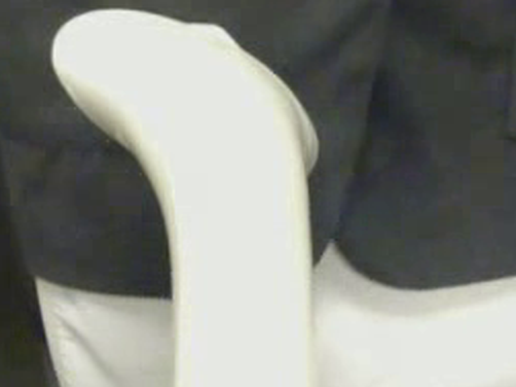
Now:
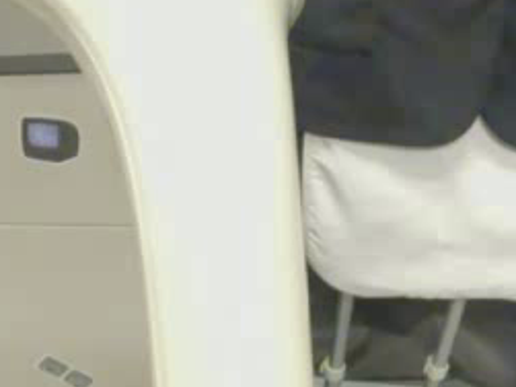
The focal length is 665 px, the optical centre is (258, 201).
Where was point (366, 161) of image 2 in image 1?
[137, 320]
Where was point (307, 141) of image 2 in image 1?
[43, 285]
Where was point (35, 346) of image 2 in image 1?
out of view
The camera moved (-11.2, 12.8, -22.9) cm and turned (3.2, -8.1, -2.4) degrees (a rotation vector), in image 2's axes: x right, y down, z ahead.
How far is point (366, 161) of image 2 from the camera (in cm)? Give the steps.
Match in image 1: (137, 320)
Lens distortion: too large to triangulate
Depth ≈ 57.5 cm
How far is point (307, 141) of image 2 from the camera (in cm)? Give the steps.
Match in image 1: (43, 285)
Lens distortion: too large to triangulate
Depth ≈ 57.9 cm
